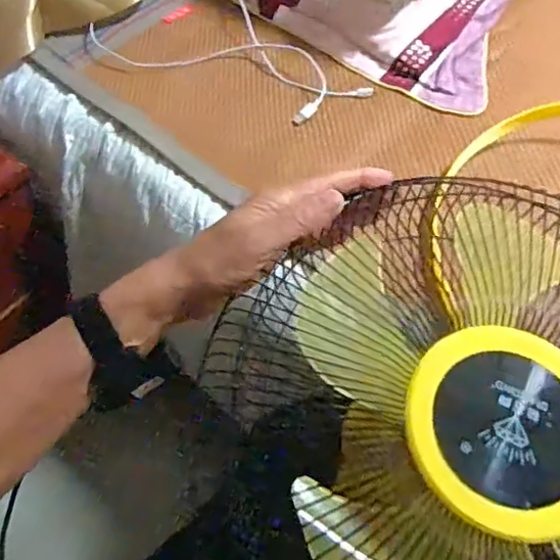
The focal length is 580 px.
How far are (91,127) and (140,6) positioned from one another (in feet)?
0.680

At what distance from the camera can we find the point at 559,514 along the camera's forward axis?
0.303 meters

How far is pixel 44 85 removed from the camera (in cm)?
69.1

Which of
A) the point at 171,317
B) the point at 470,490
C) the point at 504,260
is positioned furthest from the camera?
the point at 504,260

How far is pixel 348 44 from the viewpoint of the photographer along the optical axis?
2.371ft

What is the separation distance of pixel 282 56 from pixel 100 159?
262mm

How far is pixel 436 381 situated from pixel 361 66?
50.0cm

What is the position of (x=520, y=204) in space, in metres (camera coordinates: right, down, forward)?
(0.175, -0.059, 0.443)

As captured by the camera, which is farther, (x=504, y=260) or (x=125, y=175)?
(x=125, y=175)

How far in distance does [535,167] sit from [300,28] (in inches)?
13.62

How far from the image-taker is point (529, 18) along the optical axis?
753 mm

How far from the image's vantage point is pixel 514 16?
0.761m

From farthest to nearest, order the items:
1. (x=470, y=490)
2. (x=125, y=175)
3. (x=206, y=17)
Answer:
(x=206, y=17) → (x=125, y=175) → (x=470, y=490)

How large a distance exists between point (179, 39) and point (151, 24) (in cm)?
4.7

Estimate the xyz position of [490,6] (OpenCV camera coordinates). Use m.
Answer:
(0.271, -0.355, 0.726)

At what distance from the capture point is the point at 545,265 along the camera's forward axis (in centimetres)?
43.0

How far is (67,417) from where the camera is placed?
39.9cm

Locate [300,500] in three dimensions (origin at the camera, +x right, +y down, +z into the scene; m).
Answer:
(0.010, 0.123, 0.367)

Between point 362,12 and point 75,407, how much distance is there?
1.843 feet

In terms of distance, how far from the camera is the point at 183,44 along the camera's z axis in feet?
2.410

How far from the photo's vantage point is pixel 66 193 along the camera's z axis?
702 millimetres

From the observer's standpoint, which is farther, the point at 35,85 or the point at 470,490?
the point at 35,85
